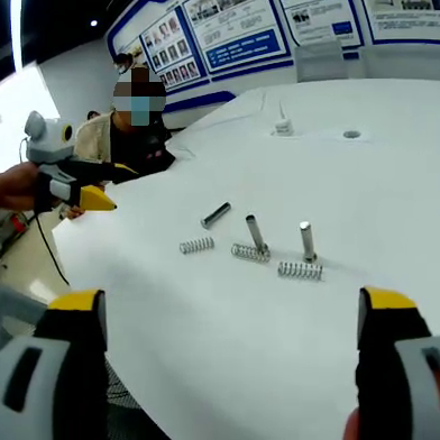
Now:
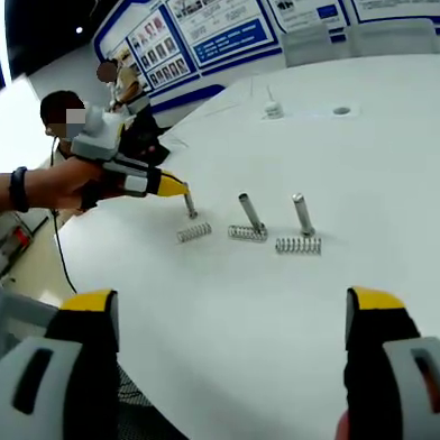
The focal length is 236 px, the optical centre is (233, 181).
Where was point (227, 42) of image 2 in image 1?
[240, 49]
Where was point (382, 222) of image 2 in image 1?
[383, 254]
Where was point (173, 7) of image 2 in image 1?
[189, 9]
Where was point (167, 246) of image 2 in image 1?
[169, 256]
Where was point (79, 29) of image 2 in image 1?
[93, 22]
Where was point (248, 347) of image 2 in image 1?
[245, 364]
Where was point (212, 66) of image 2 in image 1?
[223, 73]
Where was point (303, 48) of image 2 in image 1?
[315, 63]
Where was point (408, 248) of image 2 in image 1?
[405, 281]
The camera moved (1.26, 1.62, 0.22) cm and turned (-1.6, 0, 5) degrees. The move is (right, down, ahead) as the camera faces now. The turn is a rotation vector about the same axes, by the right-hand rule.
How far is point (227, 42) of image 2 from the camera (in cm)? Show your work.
Match in image 1: (240, 49)
Lens distortion: too large to triangulate
Depth by eye ≈ 229.9 cm
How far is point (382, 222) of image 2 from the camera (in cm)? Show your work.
Match in image 1: (383, 254)
Lens distortion: too large to triangulate
Depth by eye ≈ 22.4 cm
